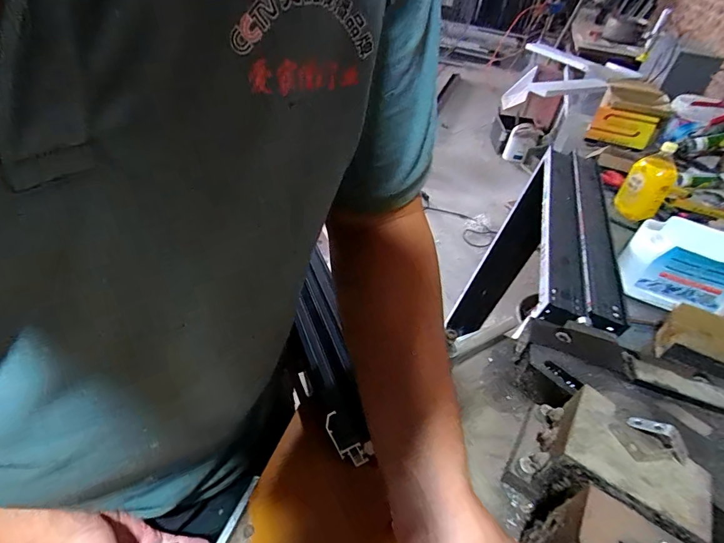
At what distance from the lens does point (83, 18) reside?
127 mm

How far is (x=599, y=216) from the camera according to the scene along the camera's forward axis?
0.950 metres

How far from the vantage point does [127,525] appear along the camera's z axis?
371mm

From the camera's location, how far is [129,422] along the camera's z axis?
23.3 centimetres

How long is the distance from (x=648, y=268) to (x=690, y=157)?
104.7 cm

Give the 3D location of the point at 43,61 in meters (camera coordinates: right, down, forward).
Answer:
(-0.101, -0.067, 0.125)

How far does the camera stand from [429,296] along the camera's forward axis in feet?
1.090

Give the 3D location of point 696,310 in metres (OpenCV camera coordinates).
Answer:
(0.644, 0.075, 0.759)

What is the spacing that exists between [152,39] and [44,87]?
0.127 ft

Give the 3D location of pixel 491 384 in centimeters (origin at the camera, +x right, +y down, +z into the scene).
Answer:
(15.6, 13.6, 47.6)

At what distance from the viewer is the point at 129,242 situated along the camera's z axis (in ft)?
0.564

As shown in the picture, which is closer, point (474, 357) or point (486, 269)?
point (474, 357)

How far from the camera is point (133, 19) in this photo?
134 mm

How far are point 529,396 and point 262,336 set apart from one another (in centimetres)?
34.1

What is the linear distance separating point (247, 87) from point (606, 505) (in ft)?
1.094

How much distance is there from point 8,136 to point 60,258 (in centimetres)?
4.8

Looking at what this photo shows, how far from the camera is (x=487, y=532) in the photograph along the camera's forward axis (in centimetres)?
26.7

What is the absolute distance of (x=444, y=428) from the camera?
288 mm

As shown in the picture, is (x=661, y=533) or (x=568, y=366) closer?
(x=661, y=533)

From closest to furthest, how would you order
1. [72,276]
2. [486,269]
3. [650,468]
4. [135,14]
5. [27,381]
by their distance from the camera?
1. [135,14]
2. [72,276]
3. [27,381]
4. [650,468]
5. [486,269]

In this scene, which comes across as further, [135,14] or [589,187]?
[589,187]

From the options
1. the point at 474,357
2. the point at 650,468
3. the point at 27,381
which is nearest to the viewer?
the point at 27,381

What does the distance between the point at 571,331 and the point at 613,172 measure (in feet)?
3.440
